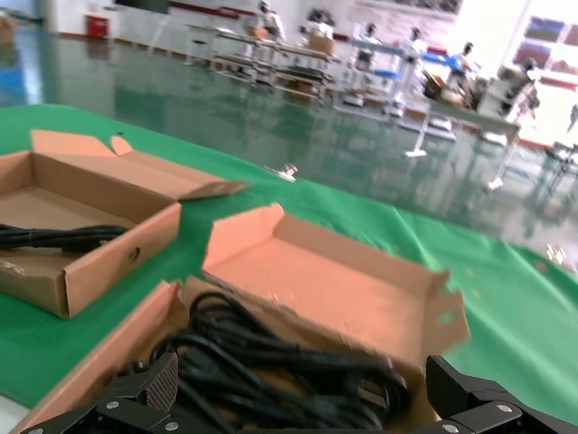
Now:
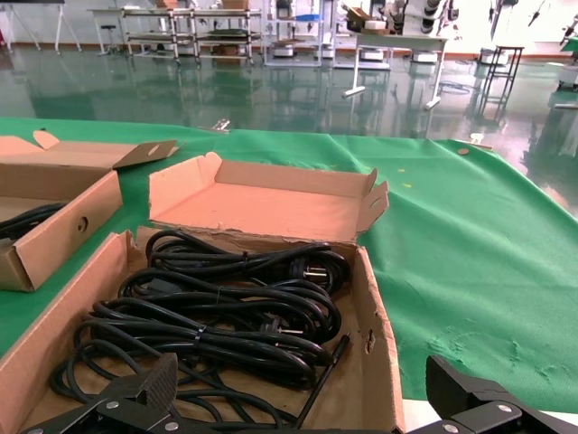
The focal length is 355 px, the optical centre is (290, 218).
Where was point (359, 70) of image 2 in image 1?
[425, 134]
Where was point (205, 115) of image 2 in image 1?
[264, 141]
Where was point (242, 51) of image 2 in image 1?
[314, 90]
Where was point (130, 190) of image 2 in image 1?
[188, 224]
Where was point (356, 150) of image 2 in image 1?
[422, 235]
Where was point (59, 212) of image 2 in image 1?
[115, 240]
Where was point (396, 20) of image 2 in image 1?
[473, 96]
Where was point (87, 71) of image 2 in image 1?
[169, 76]
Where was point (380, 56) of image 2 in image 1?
[448, 125]
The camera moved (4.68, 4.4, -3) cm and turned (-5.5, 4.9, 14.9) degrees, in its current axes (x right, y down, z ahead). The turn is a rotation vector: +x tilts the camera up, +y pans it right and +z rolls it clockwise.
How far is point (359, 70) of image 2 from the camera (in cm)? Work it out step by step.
Match in image 1: (425, 134)
Lens distortion: small
With the camera's turn undone = (425, 134) rotated by (5.5, -4.9, -14.9) degrees = (365, 71)
Disparity in x = 365 − 359 = 6 px, too small to triangulate
Depth ≈ 434.7 cm
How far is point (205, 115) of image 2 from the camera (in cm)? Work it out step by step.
Match in image 1: (264, 141)
Lens distortion: small
With the camera's turn undone = (264, 141) rotated by (5.5, -4.9, -14.9) degrees = (208, 117)
Disparity in x = 208 − 205 = 3 px, too small to triangulate
Depth ≈ 314.9 cm
